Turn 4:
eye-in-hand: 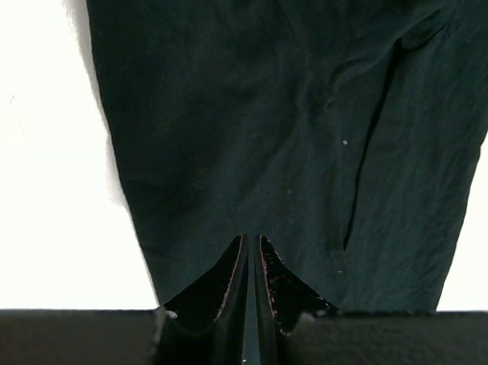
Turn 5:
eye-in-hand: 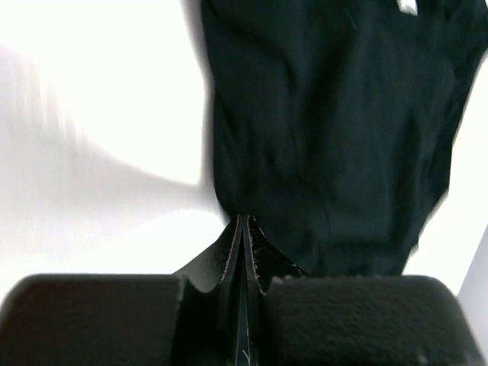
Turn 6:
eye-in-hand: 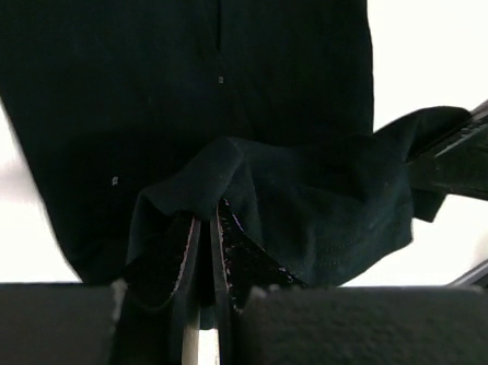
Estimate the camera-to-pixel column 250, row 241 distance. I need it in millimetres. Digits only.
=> 108
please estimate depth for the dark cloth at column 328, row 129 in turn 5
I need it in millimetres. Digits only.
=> 179
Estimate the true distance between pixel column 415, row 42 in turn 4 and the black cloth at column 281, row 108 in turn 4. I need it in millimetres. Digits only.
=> 89
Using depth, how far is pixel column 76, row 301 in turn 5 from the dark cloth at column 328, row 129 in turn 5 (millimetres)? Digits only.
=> 167
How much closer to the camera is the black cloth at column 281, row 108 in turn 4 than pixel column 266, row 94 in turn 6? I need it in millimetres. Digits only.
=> 94
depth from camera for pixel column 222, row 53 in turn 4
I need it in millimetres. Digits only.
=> 149
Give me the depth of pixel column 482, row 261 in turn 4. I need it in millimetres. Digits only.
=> 360
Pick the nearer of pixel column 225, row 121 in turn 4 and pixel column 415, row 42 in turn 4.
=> pixel column 225, row 121 in turn 4
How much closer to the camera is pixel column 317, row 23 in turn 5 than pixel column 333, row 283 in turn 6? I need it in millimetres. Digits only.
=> 48
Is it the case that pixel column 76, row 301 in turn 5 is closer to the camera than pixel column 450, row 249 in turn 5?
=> yes
